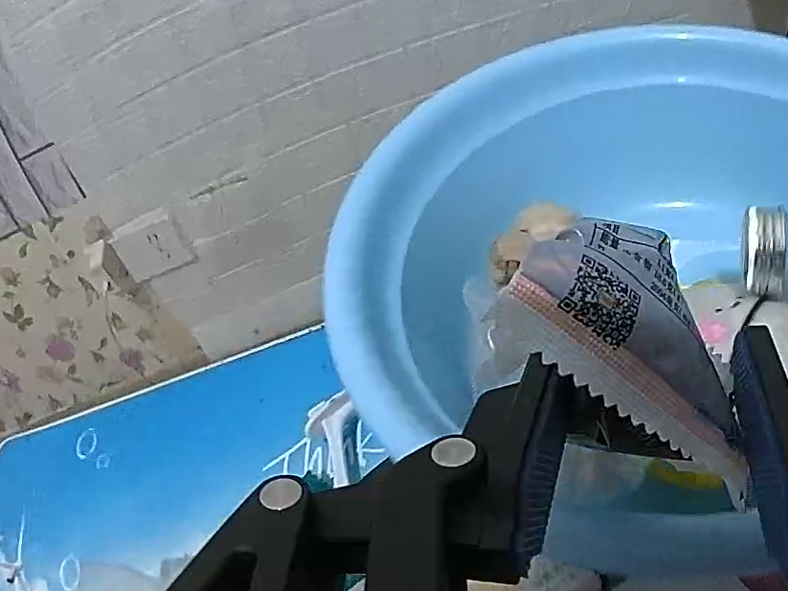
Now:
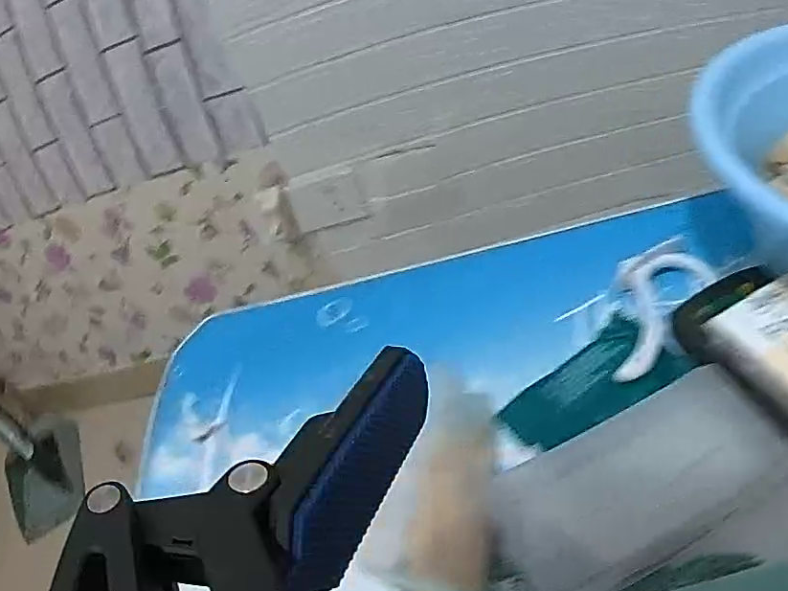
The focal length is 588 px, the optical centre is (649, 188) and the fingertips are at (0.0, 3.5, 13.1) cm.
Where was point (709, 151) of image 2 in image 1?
[328, 326]
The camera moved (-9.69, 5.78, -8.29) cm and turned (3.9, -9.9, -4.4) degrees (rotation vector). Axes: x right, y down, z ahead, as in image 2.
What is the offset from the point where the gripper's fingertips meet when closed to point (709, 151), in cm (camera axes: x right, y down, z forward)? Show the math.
Match in image 1: (328, 326)
Lens distortion: too large to triangulate
Depth by eye ≈ 25.7 cm
Right of the camera = (x − centre x) × depth / focal length = (709 − 649) × 25.7 / 588 = 2.6 cm
Down from the camera = (y − centre y) × depth / focal length = (151 − 188) × 25.7 / 588 = -1.6 cm
Offset = (right, down, depth) − fingertips = (2.6, -1.6, 25.7) − (0.0, 3.5, 13.1) = (2.6, -5.1, 12.6) cm
Between the fingers? no
